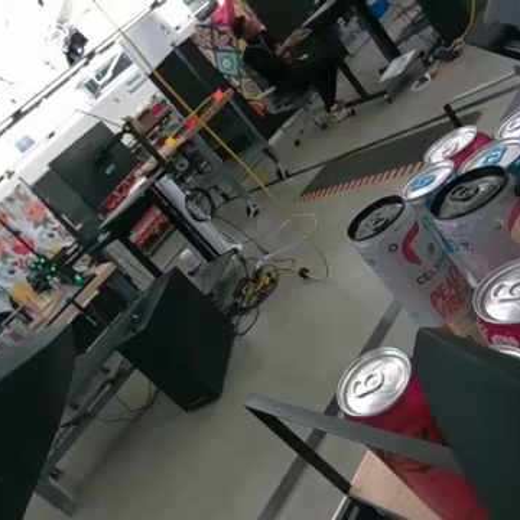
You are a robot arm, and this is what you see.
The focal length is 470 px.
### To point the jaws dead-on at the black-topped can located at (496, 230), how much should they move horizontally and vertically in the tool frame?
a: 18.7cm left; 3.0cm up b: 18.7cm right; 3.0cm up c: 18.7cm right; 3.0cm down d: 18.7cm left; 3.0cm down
c: 18.7cm right; 3.0cm down

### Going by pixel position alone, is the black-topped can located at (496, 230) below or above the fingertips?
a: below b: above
b: above

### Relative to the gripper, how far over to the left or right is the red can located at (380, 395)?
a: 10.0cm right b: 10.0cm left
a: 10.0cm right

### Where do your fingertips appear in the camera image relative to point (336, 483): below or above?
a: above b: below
a: above

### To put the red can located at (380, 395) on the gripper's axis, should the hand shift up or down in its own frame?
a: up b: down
b: down

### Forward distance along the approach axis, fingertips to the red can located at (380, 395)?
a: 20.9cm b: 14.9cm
b: 14.9cm

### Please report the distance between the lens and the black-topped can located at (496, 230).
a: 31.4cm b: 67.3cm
a: 31.4cm

